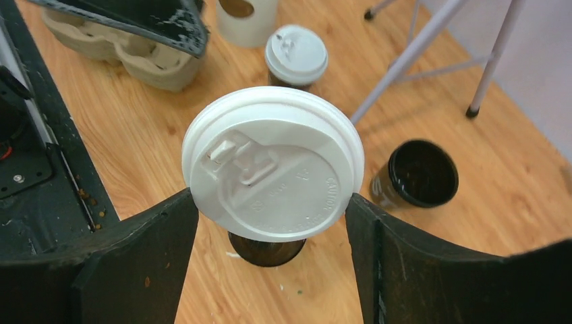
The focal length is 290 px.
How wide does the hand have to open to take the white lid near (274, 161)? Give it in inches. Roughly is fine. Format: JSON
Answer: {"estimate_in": 3}
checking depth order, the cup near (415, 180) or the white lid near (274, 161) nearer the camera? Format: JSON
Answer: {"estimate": "white lid"}
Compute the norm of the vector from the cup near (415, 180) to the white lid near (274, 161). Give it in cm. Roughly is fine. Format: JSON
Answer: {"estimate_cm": 35}
